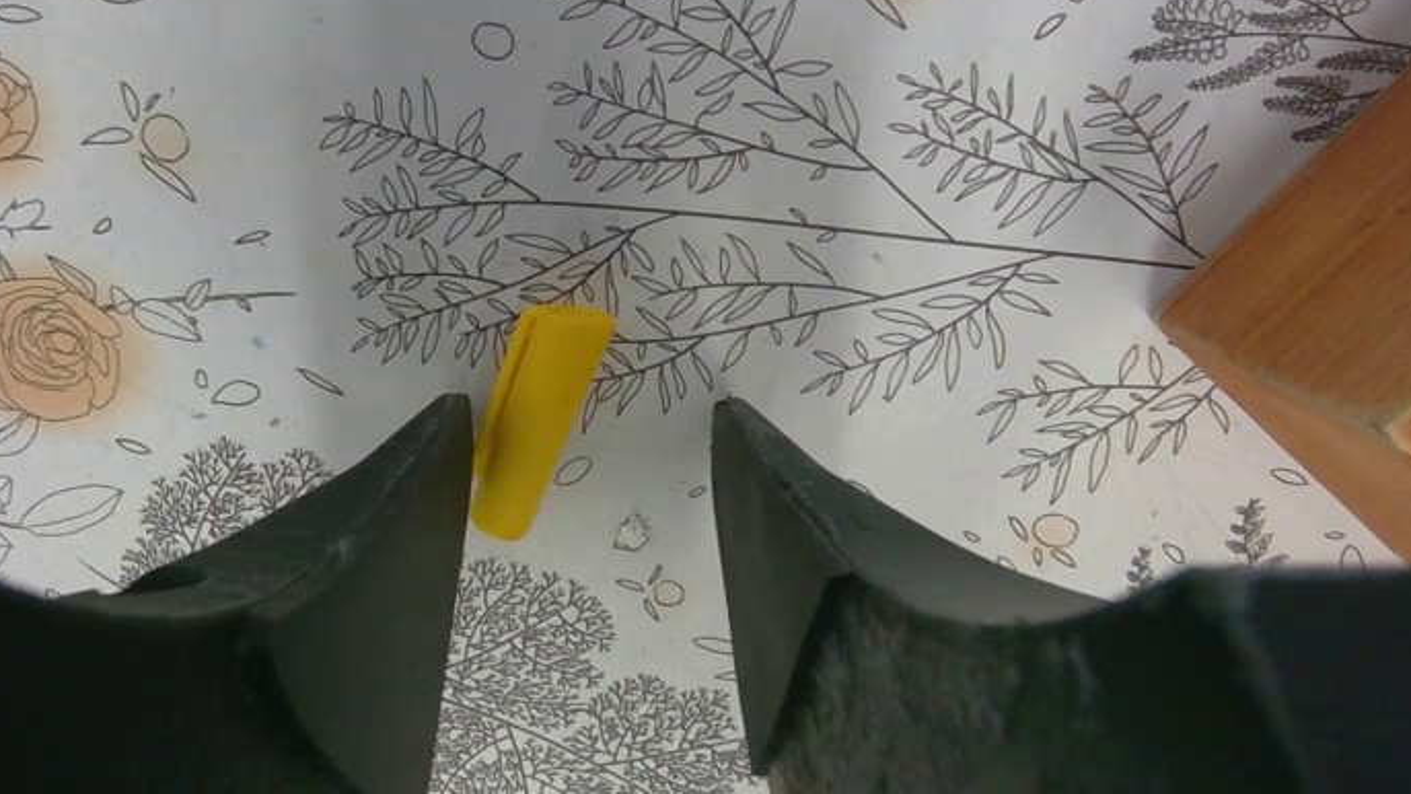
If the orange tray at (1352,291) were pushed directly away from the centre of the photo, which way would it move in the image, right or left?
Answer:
right
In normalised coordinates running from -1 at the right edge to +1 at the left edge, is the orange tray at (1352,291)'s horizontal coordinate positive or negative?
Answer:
negative
